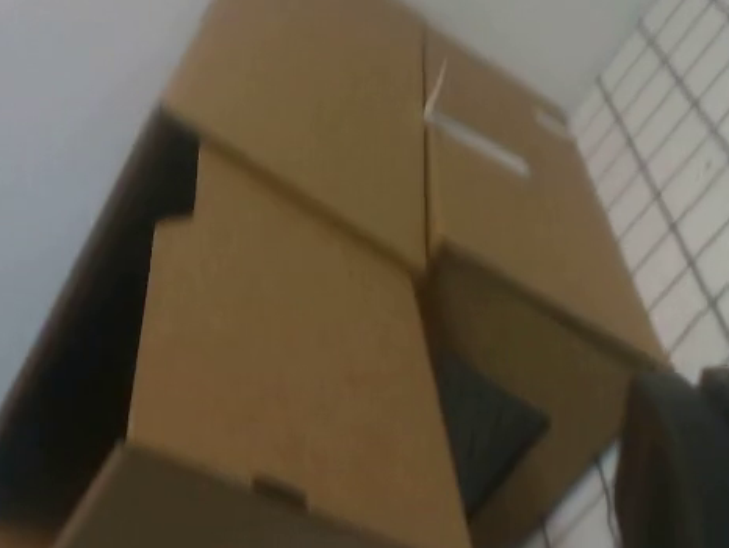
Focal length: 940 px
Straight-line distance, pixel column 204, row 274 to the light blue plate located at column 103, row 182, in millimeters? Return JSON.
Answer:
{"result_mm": null}
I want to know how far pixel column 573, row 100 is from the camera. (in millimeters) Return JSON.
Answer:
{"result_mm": 765}
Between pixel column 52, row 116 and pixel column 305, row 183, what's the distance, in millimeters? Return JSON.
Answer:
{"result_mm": 345}
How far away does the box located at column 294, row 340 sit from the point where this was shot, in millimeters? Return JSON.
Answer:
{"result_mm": 345}
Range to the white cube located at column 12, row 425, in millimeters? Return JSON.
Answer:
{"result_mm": null}
